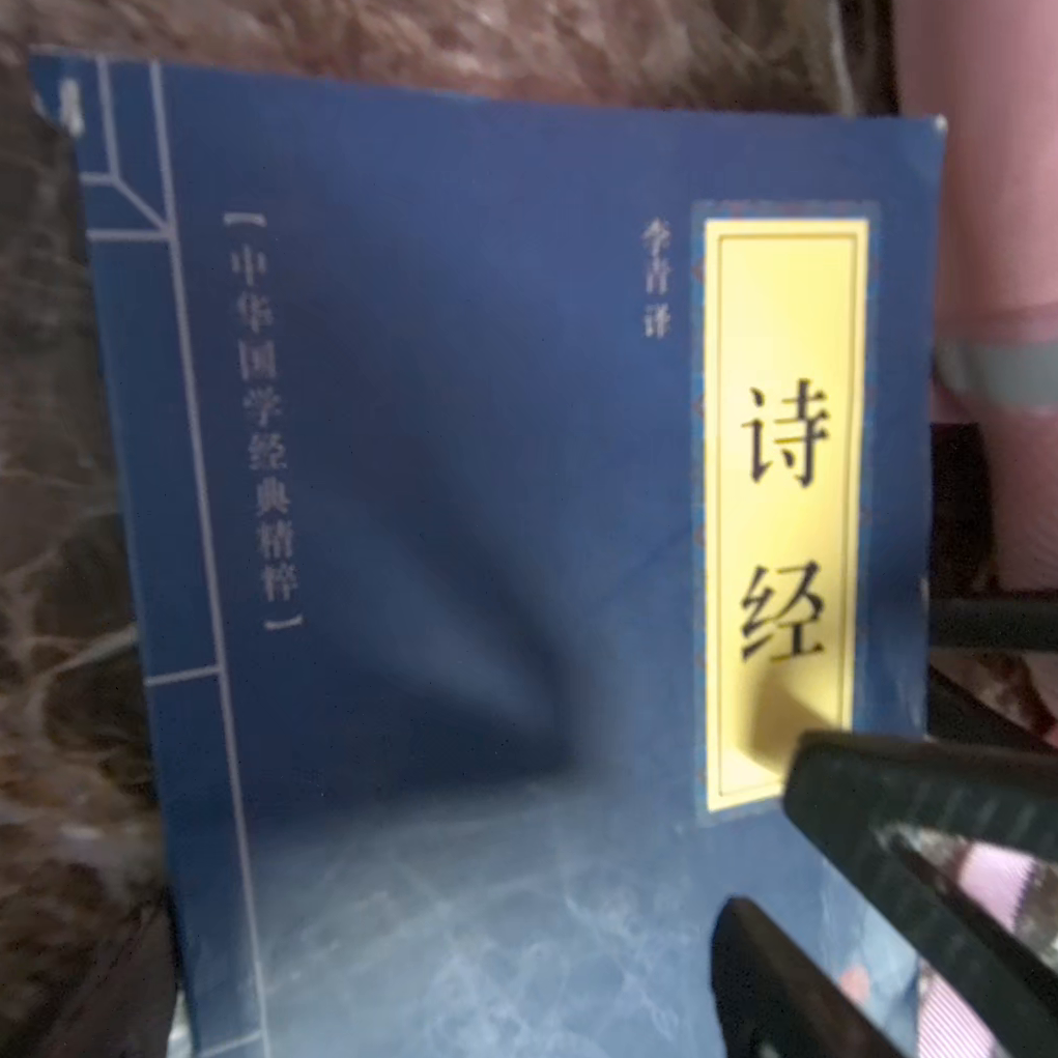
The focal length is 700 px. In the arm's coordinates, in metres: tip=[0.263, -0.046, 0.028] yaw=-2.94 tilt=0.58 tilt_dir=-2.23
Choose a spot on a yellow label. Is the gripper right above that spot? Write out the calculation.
Yellow label: at (785, 268)
Spot straight below the gripper: (408, 909)
Offset right in the picture ~ 0.061 m
Offset up in the picture ~ 0.089 m
Picture right, in the arm's axes = (cos(yaw), sin(yaw)) = (cos(-2.94), sin(-2.94)) = (-0.980, -0.200)
Picture up, in the arm's axes = (-sin(yaw), cos(yaw)) = (0.200, -0.980)
Move = offset right * picture right + offset up * picture up = 0.061 * (-0.980, -0.200) + 0.089 * (0.200, -0.980) = (-0.042, -0.099) m
Goal = tip + move = (0.263, -0.046) + (-0.042, -0.099) = (0.221, -0.145) m
Distance to move = sqrt((-0.042)**2 + (-0.099)**2) = 0.108 m
Lined up (within 0.02 m)? 0.108 >= 0.02, so no
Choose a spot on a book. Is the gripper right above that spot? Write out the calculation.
Book: at (516, 360)
Spot straight below the gripper: (408, 909)
Offset right in the picture ~ 0.015 m
Offset up in the picture ~ 0.073 m
Picture right, in the arm's axes = (cos(yaw), sin(yaw)) = (cos(-2.94), sin(-2.94)) = (-0.980, -0.200)
Picture up, in the arm's axes = (-sin(yaw), cos(yaw)) = (0.200, -0.980)
Move = offset right * picture right + offset up * picture up = 0.015 * (-0.980, -0.200) + 0.073 * (0.200, -0.980) = (0.000, -0.075) m
Goal = tip + move = (0.263, -0.046) + (0.000, -0.075) = (0.263, -0.121) m
Distance to move = sqrt(0.000**2 + (-0.075)**2) = 0.075 m
Lined up (within 0.02 m)? 0.075 >= 0.02, so no
